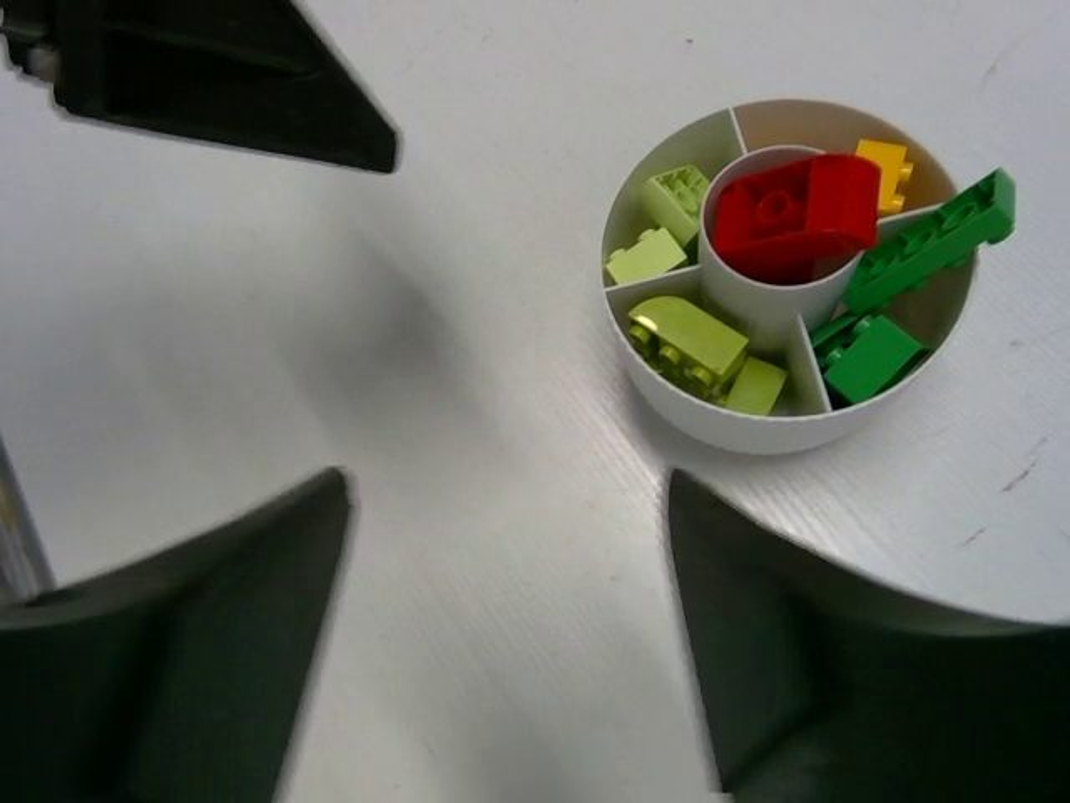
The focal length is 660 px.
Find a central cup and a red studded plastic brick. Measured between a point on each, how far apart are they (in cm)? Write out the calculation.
Central cup: pixel (758, 305), depth ≈ 25.1 cm
Red studded plastic brick: pixel (793, 211), depth ≈ 23.5 cm
Offset in the image plane ≈ 3.2 cm
Depth offset = 25.1 - 23.5 = 1.6 cm
Total distance = √(offset in the image plane² + depth offset²) = √(3.2² + 1.6²) = 3.6 cm
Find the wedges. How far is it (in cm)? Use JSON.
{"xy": [786, 126], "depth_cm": 29.5}
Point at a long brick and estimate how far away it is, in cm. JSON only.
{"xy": [928, 245], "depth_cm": 24.1}
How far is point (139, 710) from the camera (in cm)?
6.9
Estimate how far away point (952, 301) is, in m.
0.25
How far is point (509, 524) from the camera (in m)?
0.36
